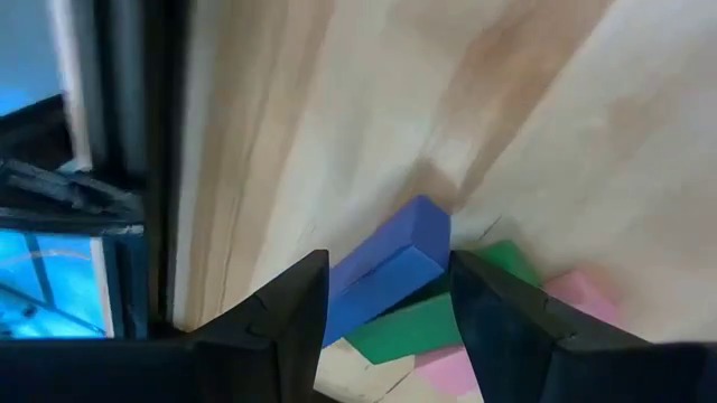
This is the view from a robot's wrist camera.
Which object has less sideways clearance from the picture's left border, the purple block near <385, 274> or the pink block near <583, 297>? the purple block
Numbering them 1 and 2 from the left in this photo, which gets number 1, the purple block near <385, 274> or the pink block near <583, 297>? the purple block
